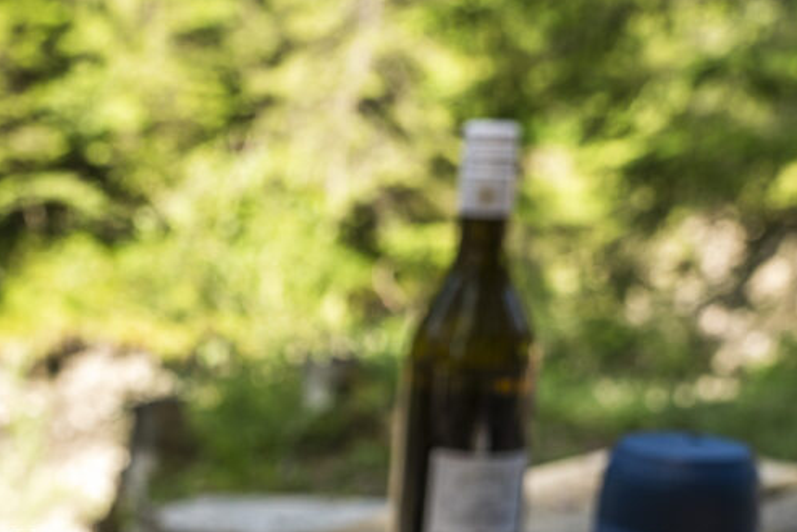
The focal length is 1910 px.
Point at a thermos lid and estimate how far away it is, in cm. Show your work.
Position in the image: (681, 487)
Edges: (605, 481), (757, 492)
Span in pixels = √((757 − 605)² + (492 − 481)²) = 152 px
Physical span ≈ 7.5 cm
Depth = focal length × physical span ÷ span in pixels = 1910 × 7.5 ÷ 152 = 94.2 cm
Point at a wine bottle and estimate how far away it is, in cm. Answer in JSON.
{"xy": [468, 414], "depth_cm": 104.8}
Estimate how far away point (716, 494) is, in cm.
94.6
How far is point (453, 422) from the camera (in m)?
1.052
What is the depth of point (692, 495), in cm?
94.6
